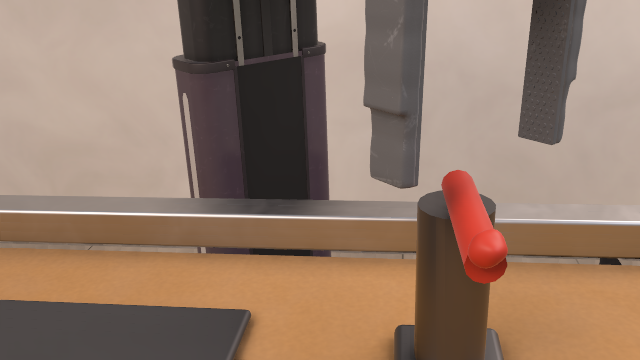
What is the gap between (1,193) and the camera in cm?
232.7

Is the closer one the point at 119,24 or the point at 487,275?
the point at 487,275

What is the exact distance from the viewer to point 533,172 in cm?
202.9

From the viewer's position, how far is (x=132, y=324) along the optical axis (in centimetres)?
43.5

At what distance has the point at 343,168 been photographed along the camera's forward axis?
211.1 centimetres

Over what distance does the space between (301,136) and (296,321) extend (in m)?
0.619

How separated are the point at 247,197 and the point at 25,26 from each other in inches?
58.94

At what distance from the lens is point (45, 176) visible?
2.274m

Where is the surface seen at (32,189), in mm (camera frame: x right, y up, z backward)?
(-1094, -36, -2302)

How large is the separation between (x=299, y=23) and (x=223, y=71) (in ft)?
0.518

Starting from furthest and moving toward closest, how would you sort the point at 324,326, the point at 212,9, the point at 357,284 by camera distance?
1. the point at 212,9
2. the point at 357,284
3. the point at 324,326

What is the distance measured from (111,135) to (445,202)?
201.4 centimetres

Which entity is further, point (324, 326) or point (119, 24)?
point (119, 24)

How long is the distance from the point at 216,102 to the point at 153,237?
39.8cm

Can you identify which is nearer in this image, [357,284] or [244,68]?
[357,284]

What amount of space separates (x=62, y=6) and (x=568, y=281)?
1989 mm

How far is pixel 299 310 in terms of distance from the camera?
0.458m

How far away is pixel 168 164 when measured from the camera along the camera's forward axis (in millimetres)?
2191

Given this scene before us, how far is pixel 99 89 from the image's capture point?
6.954 ft

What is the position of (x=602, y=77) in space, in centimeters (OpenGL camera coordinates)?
(88.3, 32.0, -189.0)

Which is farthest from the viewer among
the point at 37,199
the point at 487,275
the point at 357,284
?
the point at 37,199

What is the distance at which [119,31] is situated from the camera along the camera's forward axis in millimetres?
2035

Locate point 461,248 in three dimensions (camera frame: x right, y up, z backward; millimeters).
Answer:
(62, -30, -267)
